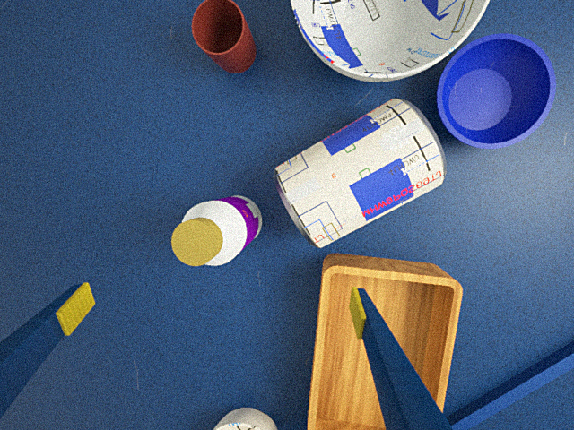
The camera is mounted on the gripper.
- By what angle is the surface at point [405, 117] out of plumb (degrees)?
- 59°.
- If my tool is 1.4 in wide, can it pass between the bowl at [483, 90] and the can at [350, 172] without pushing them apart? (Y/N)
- N.
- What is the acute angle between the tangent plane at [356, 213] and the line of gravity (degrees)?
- 53°.
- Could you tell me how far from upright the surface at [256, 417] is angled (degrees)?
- 15°.
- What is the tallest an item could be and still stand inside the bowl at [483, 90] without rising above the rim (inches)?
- 0.9 in.
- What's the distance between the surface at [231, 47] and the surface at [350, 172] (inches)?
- 6.5 in.
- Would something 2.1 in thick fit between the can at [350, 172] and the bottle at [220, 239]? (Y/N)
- N.
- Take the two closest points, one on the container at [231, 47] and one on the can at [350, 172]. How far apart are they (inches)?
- 3.6 in.
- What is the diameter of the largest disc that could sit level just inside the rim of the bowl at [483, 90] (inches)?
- 3.0 in.
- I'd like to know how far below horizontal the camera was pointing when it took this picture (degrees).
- 80°.
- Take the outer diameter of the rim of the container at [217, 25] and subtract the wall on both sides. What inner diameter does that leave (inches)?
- 1.5 in.
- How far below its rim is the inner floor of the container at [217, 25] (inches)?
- 1.8 in.
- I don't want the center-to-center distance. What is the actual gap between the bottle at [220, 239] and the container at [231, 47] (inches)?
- 4.3 in.
